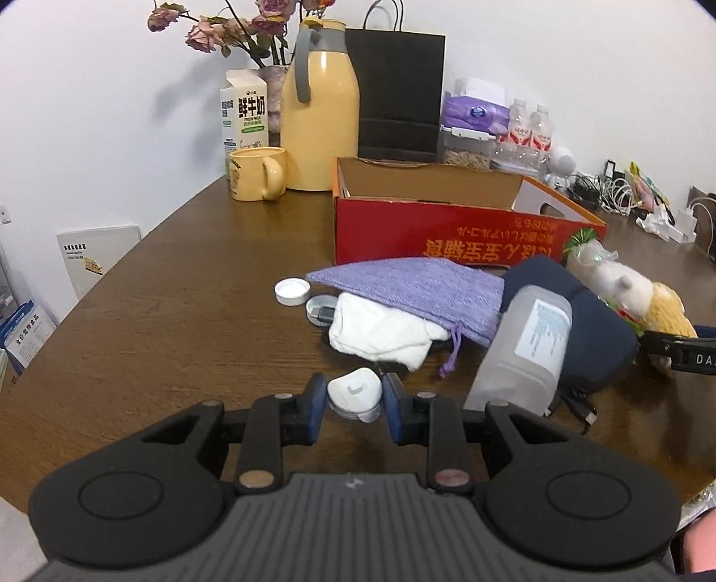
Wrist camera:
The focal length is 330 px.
Comparing how far the small white gadget near (354, 394) and the white cloth near (380, 331) are from the camera, the nearer is the small white gadget.
From the viewpoint of this photo, point (138, 280) is 301mm away.
Between point (312, 18) and the small white gadget near (354, 394), the distance is 535mm.
From the viewpoint of this photo, point (102, 235) is 835mm away.
The segment joining the white cloth near (380, 331) and point (487, 108) has a length of 589mm.
distance from point (427, 63) to point (389, 96) is roughly 107mm
From the look of it, point (487, 108) is 553mm from the camera.
